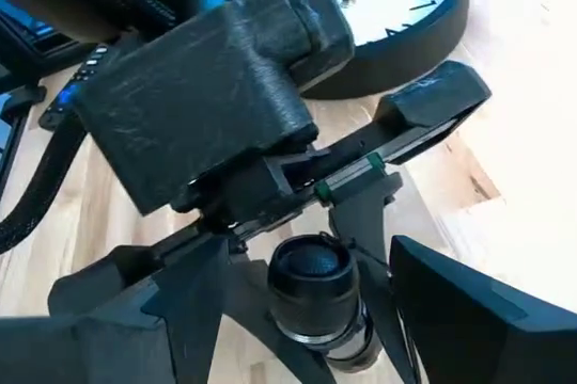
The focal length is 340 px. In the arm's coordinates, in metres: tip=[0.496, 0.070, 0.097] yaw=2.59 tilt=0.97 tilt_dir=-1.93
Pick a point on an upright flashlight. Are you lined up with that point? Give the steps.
Upright flashlight: pixel (316, 288)
Where the gripper would land if it went straight down: (322, 265)
Error right in the image ≈ -0.002 m
Error up in the image ≈ -0.008 m
Image right, in the arm's axes = (cos(yaw), sin(yaw)) = (cos(2.59), sin(2.59)) = (-0.852, 0.524)
Image up, in the arm's axes = (-sin(yaw), cos(yaw)) = (-0.524, -0.852)
Move = error right * image right + error up * image up = -0.002 * (-0.852, 0.524) + (-0.008) * (-0.524, -0.852) = (0.006, 0.006) m
New position = tip + move = (0.496, 0.070) + (0.006, 0.006) = (0.502, 0.076) m
Length of the move = sqrt(0.006^2 + 0.006^2) = 0.008 m
Lined up (within 0.02 m)? 0.008 < 0.02, so yes
